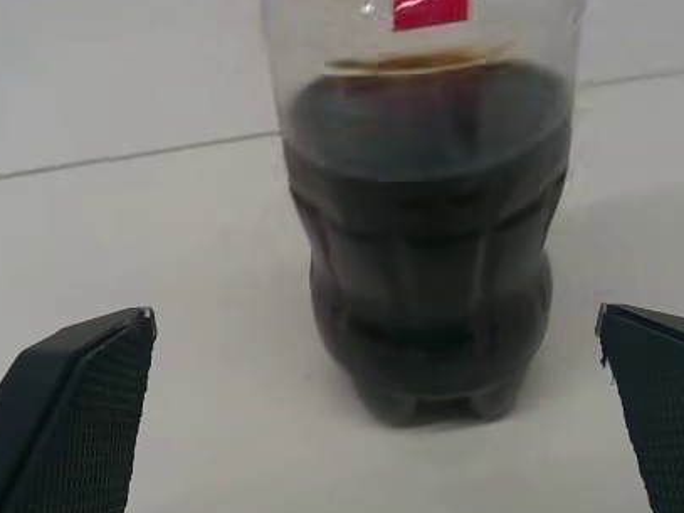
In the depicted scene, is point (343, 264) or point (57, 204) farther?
point (57, 204)

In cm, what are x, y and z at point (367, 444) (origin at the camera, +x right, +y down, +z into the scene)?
(0.6, 4.9, 17.0)

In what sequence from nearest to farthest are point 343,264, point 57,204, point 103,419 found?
point 103,419 < point 343,264 < point 57,204

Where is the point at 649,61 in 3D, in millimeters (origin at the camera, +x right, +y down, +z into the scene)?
(143, -91, 312)

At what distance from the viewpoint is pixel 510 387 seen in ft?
0.549

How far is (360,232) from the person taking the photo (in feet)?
0.443

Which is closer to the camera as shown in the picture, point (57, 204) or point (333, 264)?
point (333, 264)

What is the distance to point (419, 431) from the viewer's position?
172 millimetres

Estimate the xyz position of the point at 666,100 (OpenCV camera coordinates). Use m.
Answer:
(0.137, -0.066, 0.283)

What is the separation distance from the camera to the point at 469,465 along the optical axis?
0.162 metres

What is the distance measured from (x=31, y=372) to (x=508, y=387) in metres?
0.123

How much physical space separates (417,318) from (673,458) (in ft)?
0.229

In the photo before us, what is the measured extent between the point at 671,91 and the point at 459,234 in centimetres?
20.8

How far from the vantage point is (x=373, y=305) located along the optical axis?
0.489 feet

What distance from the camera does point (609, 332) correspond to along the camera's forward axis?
102 millimetres

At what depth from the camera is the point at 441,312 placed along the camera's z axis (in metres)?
0.146

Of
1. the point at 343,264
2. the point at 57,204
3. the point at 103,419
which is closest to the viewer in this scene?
the point at 103,419

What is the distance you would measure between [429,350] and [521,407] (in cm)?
3.9

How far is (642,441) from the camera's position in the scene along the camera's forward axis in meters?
0.091

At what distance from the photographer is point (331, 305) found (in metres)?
0.159

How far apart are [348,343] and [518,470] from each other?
50 mm

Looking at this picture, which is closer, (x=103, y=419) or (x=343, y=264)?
(x=103, y=419)

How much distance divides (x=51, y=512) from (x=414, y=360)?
100 millimetres
